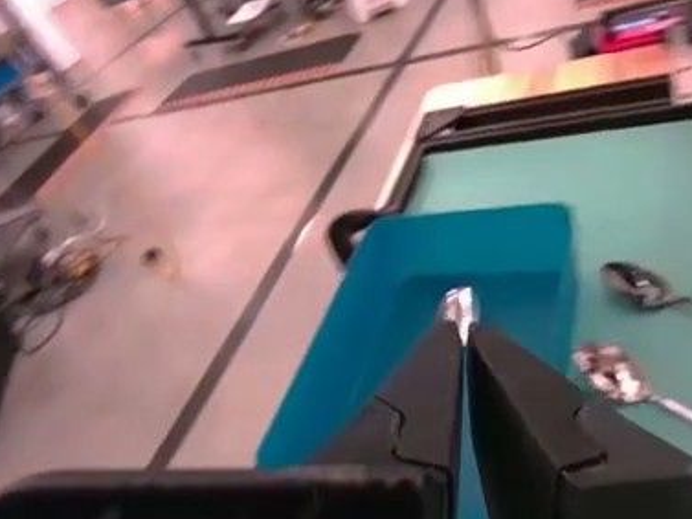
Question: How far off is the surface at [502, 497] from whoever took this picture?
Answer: About 7.9 cm

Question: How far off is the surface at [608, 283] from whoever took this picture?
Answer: About 44.4 cm

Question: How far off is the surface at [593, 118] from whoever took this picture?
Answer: About 60.8 cm

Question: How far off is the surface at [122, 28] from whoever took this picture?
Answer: About 561.0 cm

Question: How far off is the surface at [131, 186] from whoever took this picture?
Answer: About 328.1 cm

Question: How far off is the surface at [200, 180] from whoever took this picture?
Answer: About 298.5 cm

